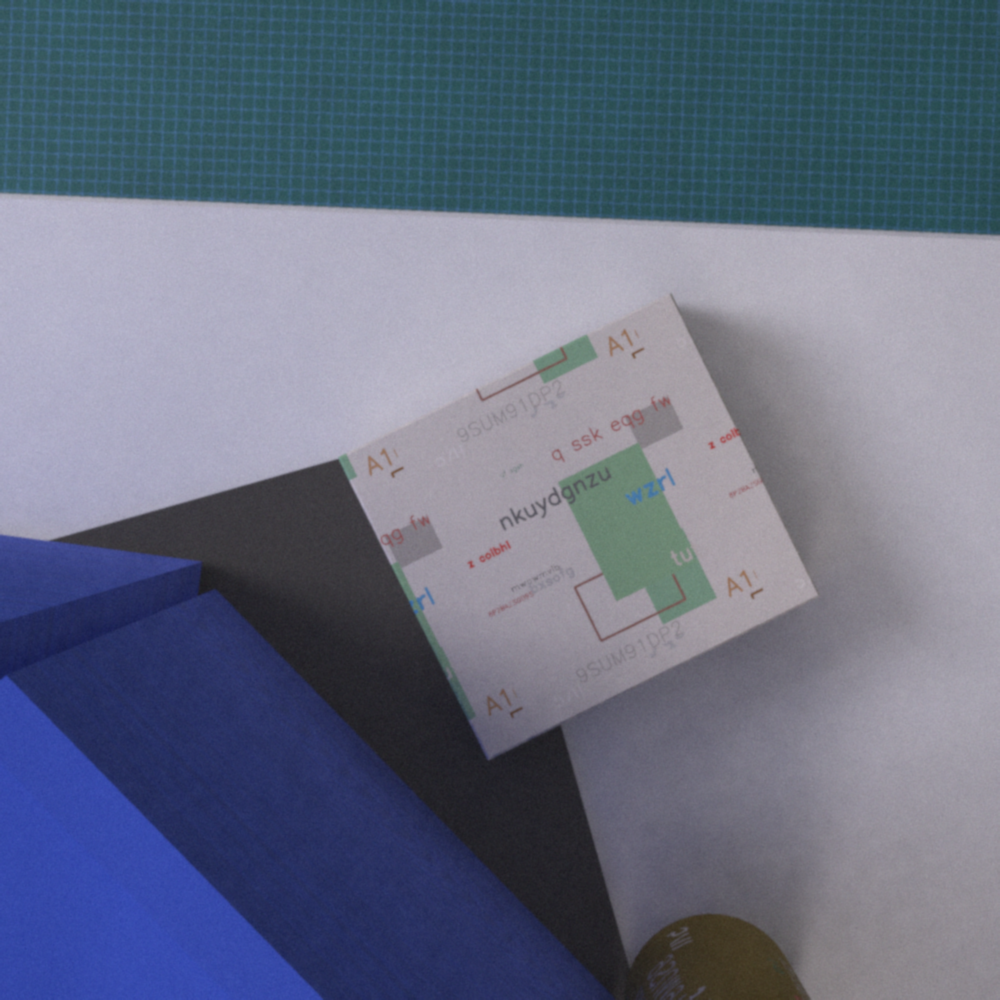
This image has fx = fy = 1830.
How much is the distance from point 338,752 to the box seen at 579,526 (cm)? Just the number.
10.9
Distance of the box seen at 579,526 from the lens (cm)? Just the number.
61.2
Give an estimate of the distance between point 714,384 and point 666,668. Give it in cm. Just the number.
9.6
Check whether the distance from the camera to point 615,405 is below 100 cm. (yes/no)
yes
